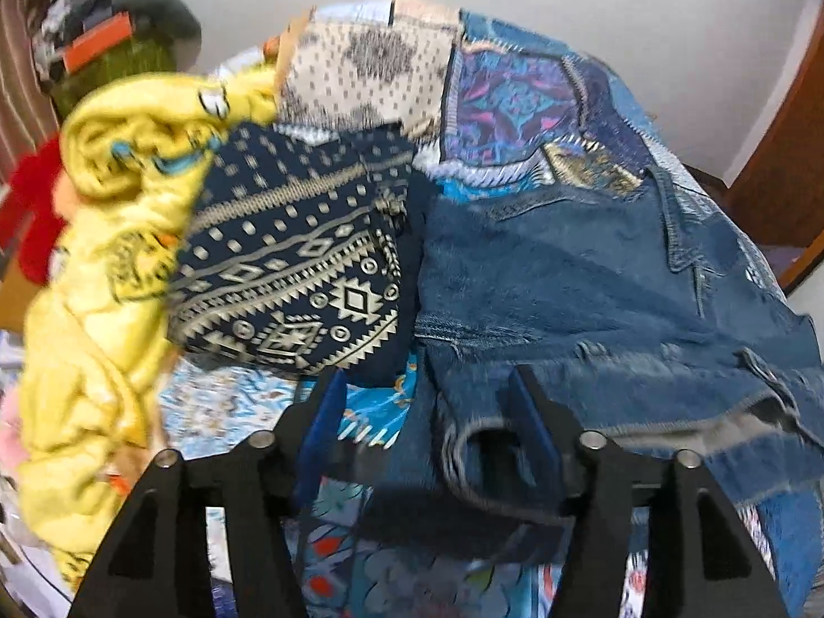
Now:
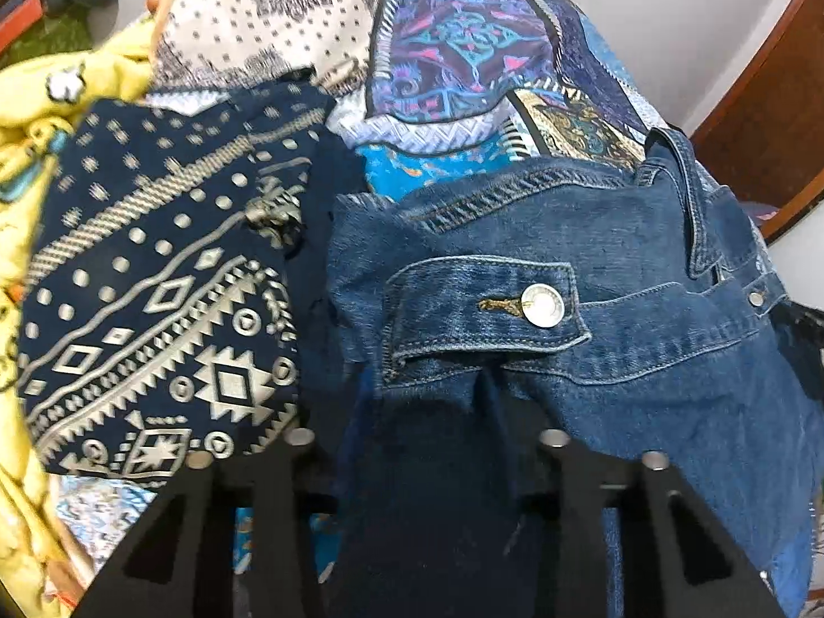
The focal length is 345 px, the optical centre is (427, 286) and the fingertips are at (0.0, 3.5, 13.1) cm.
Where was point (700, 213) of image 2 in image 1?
[676, 224]
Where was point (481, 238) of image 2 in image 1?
[513, 228]
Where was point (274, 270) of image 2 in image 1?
[390, 237]
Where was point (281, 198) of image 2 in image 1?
[394, 200]
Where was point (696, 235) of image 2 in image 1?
[672, 238]
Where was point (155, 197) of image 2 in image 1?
[303, 190]
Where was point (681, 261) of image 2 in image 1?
[661, 257]
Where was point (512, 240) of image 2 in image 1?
[532, 231]
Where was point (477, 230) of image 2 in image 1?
[511, 223]
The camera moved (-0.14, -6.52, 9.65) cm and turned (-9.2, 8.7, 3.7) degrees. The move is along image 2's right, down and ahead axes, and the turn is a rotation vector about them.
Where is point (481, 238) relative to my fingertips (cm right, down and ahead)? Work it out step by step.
Match in image 1: (513, 228)
Lens distortion: small
With the camera's turn undone = (513, 228) rotated by (9.2, -8.7, -3.7) degrees = (456, 167)
Disparity in y = 167 − 238 = -71 px
Pixels from centre = 167 − 286 = -119 px
Depth = (focal length × move down − pixels from centre × move ahead) ÷ disparity = (345 × (-6.52) − (-119) × 9.65) ÷ (-71) = (-2249.4 − (-1148.35)) ÷ (-71) = -1101.05 ÷ (-71) = 15.5 cm
Right of the camera = (x − centre x) × depth ÷ focal length = (481 − 427) × 15.5 ÷ 345 = 2.4 cm
Down from the camera = (y − centre y) × depth ÷ focal length = (238 − 286) × 15.5 ÷ 345 = -2.2 cm
Offset = (right, down, depth) − fingertips = (2.4, -2.2, 15.5) − (0.0, 3.5, 13.1) = (2.4, -5.7, 2.4) cm
Between the fingers? no
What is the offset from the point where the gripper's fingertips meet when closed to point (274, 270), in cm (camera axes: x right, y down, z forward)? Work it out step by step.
Match in image 1: (390, 237)
Lens distortion: small
With the camera's turn undone = (390, 237) rotated by (9.2, -8.7, -3.7) degrees = (328, 181)
Disparity in y = 181 − 270 = -89 px
Pixels from centre = 181 − 286 = -105 px
Depth = (focal length × move down − pixels from centre × move ahead) ÷ disparity = (345 × (-6.52) − (-105) × 9.65) ÷ (-89) = (-2249.4 − (-1013.25)) ÷ (-89) = -1236.15 ÷ (-89) = 13.9 cm
Right of the camera ≈ -6.6 cm
Down from the camera ≈ -0.7 cm
Offset = (right, down, depth) − fingertips = (-6.6, -0.7, 13.9) − (0.0, 3.5, 13.1) = (-6.6, -4.2, 0.8) cm
Between the fingers? no
